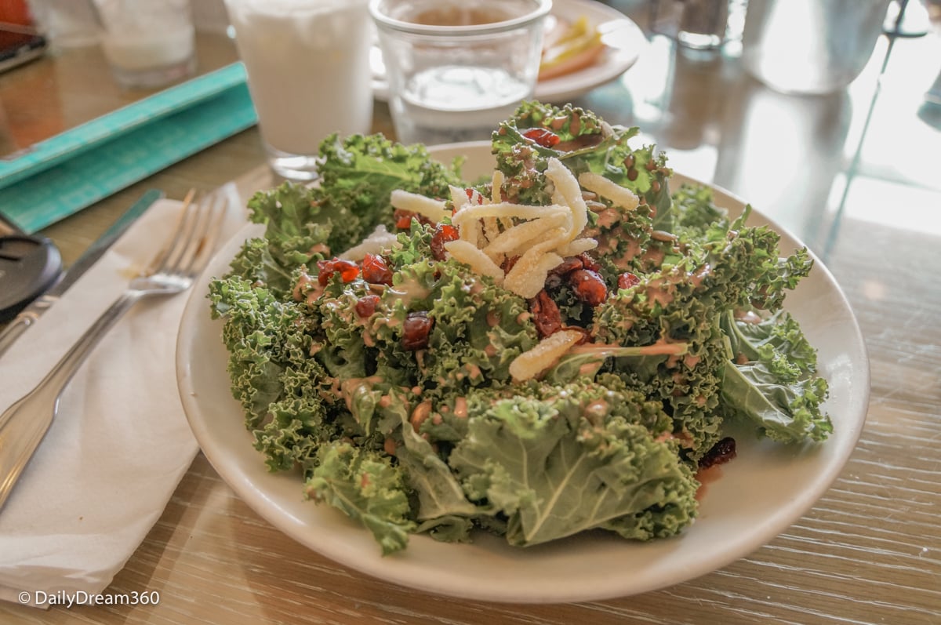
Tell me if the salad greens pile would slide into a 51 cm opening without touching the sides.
yes
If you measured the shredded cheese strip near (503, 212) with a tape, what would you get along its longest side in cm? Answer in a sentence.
It's 4.2 cm long.
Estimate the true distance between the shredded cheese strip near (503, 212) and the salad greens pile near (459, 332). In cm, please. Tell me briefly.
About 4.8 cm.
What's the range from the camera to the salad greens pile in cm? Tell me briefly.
Somewhere near 32.0 cm.
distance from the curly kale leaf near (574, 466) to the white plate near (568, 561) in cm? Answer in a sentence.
That's roughly 2.8 cm.
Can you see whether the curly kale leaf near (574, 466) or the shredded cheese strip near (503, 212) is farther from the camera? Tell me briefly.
The shredded cheese strip, I'd say.
